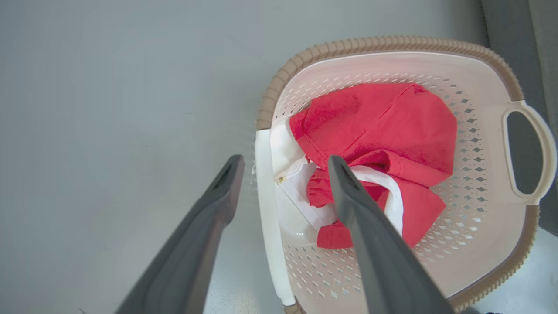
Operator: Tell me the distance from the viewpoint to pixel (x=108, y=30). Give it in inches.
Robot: approximately 9.2 inches
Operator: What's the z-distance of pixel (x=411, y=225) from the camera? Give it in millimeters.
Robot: approximately 221 millimeters
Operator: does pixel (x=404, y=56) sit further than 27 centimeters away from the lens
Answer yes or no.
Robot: no
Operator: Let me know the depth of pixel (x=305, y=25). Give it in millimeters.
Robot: approximately 303 millimeters
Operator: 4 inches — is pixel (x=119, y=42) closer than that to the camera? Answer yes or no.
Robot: no
